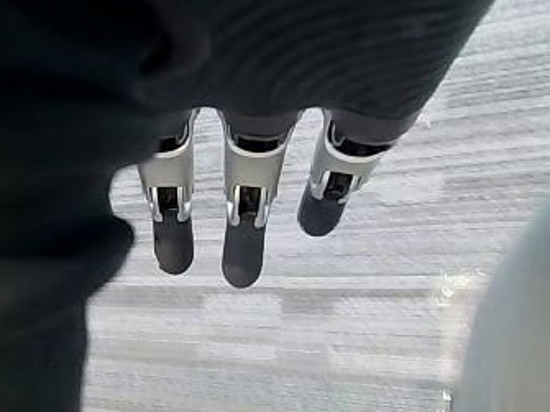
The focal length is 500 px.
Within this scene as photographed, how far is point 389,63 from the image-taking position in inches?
3.07

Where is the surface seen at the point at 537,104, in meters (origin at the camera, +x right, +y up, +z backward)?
(0.267, 0.100, -0.577)

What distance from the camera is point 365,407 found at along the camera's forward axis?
52.5 cm

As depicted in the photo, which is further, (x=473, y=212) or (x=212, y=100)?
(x=473, y=212)

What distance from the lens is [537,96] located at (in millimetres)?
581

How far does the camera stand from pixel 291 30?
66 millimetres

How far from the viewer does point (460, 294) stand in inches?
21.07

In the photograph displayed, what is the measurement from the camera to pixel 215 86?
0.073 metres

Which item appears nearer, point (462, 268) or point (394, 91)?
point (394, 91)

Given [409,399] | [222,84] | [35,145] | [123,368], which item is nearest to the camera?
[35,145]

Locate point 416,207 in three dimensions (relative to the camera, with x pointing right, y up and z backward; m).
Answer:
(0.154, -0.004, -0.585)

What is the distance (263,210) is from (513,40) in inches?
21.29

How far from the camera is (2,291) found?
46 millimetres

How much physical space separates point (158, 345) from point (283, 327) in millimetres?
179

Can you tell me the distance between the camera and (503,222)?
54.7cm

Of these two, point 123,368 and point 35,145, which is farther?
point 123,368

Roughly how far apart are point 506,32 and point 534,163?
0.158 m

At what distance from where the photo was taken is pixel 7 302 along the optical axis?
47 mm

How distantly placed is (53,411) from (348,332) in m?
0.532

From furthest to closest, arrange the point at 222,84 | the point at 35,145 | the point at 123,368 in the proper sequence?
the point at 123,368
the point at 222,84
the point at 35,145

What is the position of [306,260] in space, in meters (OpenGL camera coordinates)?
(0.037, -0.066, -0.610)

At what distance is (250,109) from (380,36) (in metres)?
0.022

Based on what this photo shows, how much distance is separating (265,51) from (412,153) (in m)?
0.562
